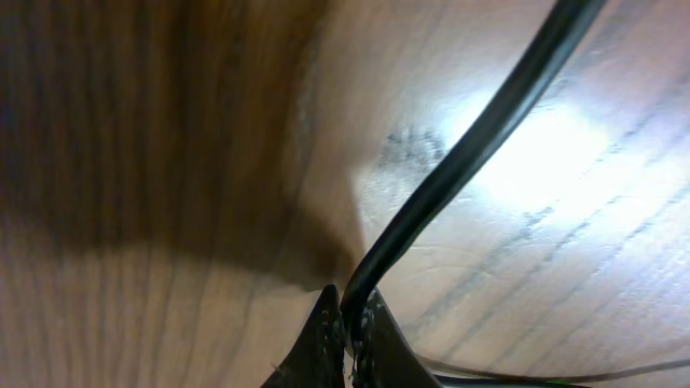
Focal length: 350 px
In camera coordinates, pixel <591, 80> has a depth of 0.080 meters.
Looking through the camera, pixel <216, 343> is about 0.114 meters away.
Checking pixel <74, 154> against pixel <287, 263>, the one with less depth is pixel <74, 154>.
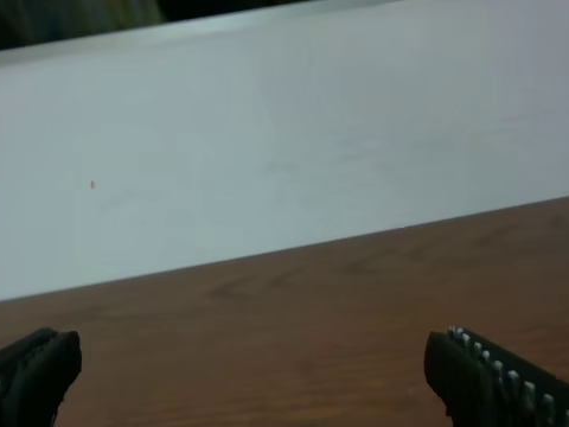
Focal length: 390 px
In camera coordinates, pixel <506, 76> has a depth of 0.630 meters.
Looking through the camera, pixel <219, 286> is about 0.579 meters away.
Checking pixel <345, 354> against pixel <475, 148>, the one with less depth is pixel <345, 354>.
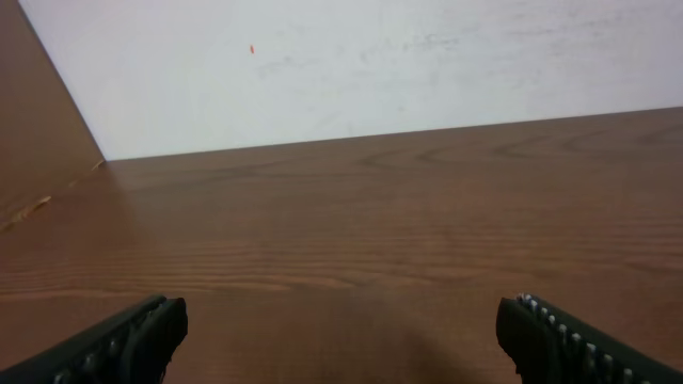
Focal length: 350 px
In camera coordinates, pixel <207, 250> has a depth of 0.398 meters.
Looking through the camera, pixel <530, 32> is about 0.513 meters away.
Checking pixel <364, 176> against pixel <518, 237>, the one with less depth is pixel <518, 237>.
